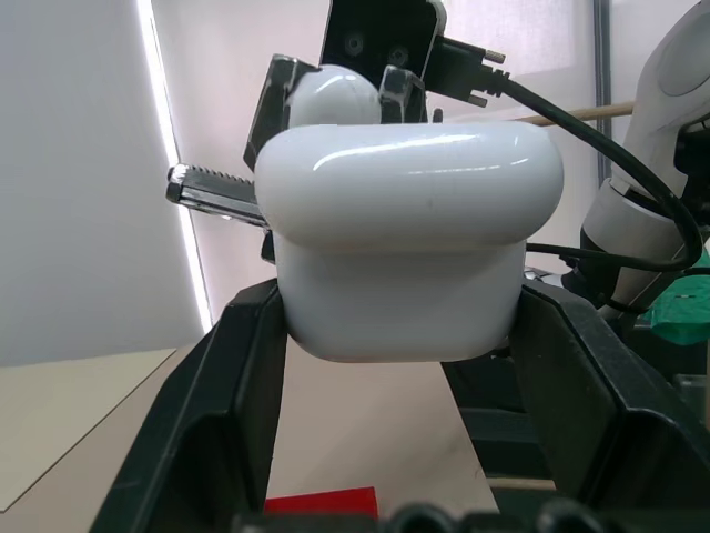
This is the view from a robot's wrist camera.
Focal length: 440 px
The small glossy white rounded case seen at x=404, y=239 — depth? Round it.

The small glossy white rounded case seen at x=404, y=239 lies at roughly 3 in from the camera.

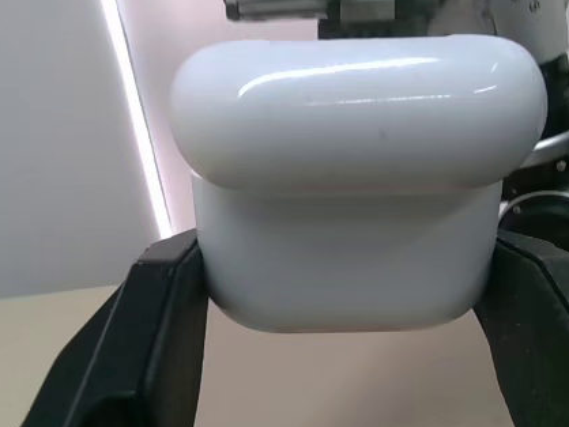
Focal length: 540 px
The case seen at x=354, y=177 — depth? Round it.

The case seen at x=354, y=177 lies at roughly 3 in from the camera.

